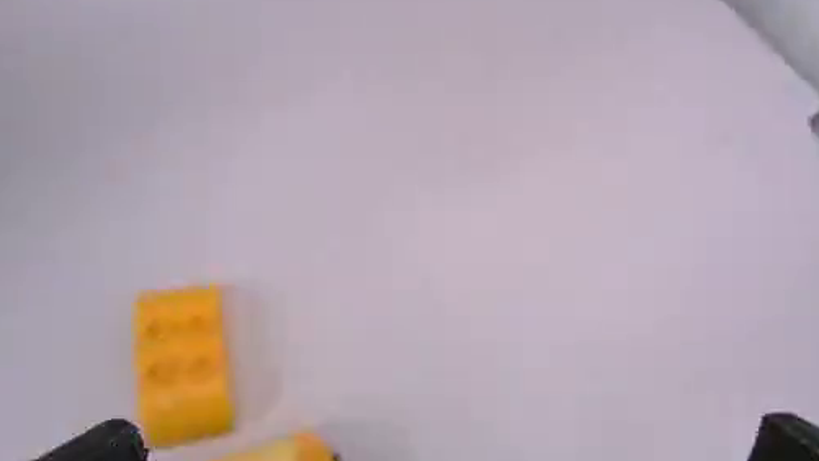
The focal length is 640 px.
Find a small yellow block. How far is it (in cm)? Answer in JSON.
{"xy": [185, 367], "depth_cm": 24.3}
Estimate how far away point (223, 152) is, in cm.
30.7
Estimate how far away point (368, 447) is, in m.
0.262
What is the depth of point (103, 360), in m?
0.257
